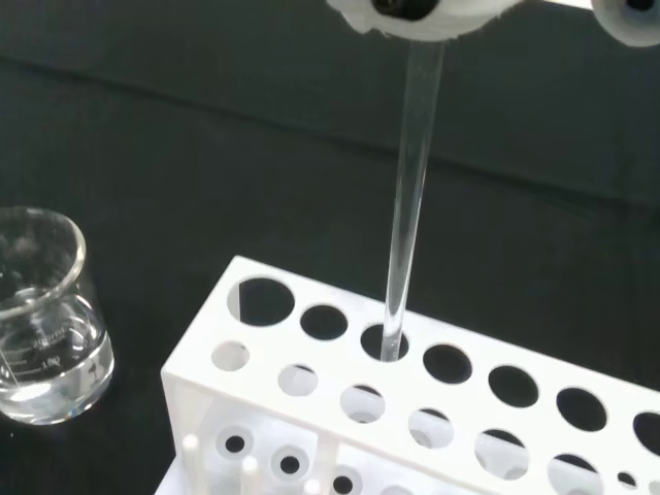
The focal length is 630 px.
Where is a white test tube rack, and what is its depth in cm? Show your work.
Pixel: (340, 414)
Edge pixels: (161, 375), (607, 375)
Size in pixels = 607 - 161 = 446 px
Real size ~ 19.5 cm
Distance = focal length * real size / size in pixels = 630 * 19.5 / 446 = 27.5 cm
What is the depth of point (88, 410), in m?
0.34
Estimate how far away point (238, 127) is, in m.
0.52
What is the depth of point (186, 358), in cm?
26.7
